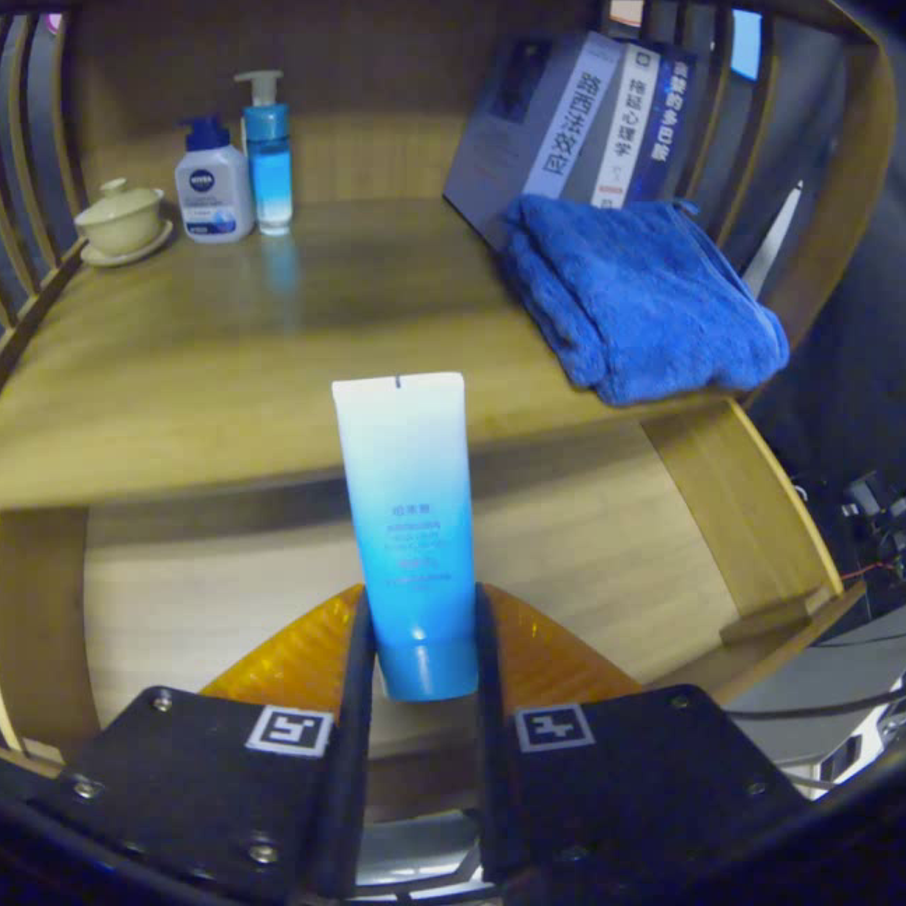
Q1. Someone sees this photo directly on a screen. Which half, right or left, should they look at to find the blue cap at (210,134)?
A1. left

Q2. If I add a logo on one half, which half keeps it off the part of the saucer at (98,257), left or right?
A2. right

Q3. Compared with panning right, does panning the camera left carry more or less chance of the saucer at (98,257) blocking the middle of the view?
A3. more

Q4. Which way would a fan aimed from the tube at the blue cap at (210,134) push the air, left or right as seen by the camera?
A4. left

